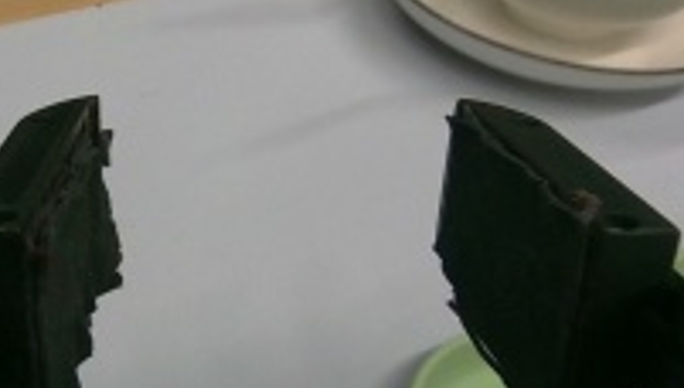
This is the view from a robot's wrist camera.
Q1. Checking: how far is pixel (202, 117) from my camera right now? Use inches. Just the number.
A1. 12.2

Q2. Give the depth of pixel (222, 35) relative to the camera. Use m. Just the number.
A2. 0.348

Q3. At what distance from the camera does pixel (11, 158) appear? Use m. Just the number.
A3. 0.084

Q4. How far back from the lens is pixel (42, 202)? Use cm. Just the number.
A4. 7.6

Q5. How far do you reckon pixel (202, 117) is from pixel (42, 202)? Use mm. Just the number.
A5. 237

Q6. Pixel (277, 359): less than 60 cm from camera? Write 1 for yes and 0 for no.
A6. 1

